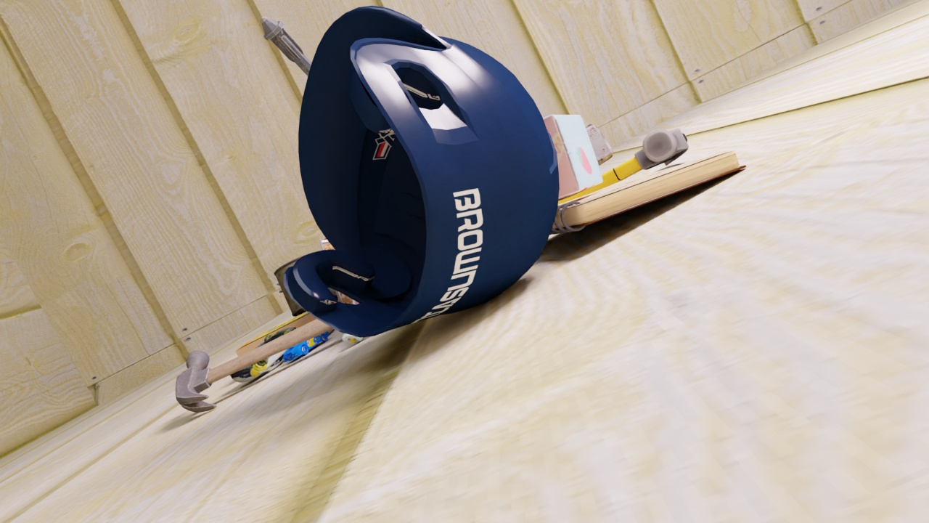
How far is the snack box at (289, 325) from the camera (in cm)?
96.7
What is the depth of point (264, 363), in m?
0.85
